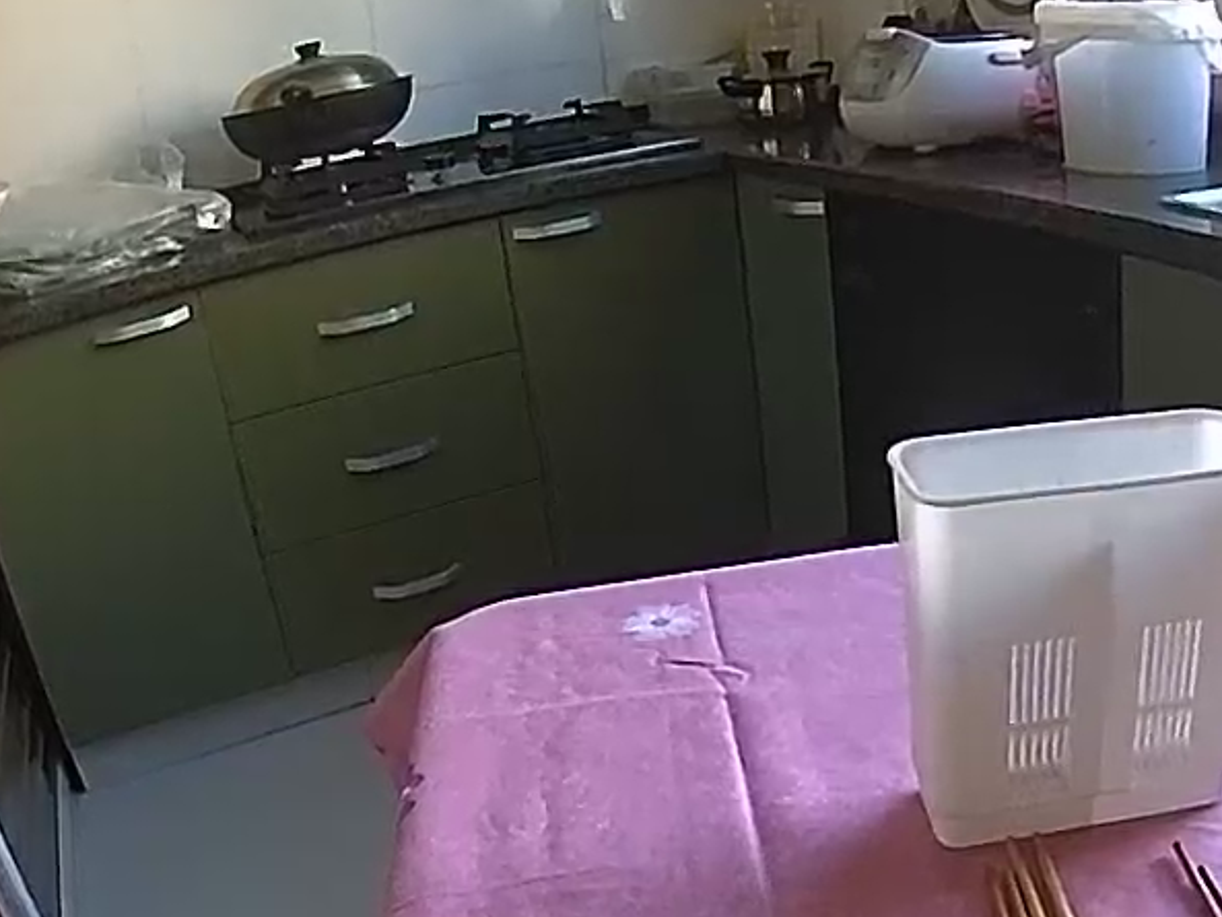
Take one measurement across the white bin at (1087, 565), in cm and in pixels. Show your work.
Actual size ~ 16.3 cm
Opposite edges: (1082, 420), (1114, 818)
Size in pixels = sqrt((1114 - 1082)**2 + (818 - 420)**2) = 399 px
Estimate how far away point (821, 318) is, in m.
1.885
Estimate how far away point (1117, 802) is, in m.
0.500
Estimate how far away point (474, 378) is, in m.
1.936
